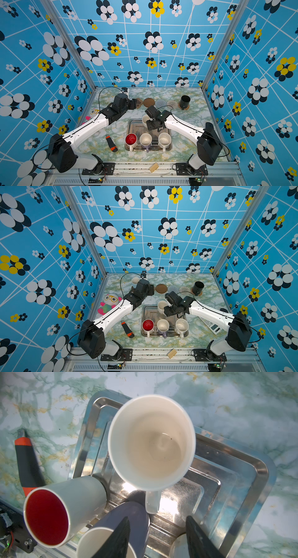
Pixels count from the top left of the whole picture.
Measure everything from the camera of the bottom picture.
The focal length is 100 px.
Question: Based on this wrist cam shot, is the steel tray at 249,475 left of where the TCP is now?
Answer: no

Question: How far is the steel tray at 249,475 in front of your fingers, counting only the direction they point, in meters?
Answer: That'd be 0.089 m.

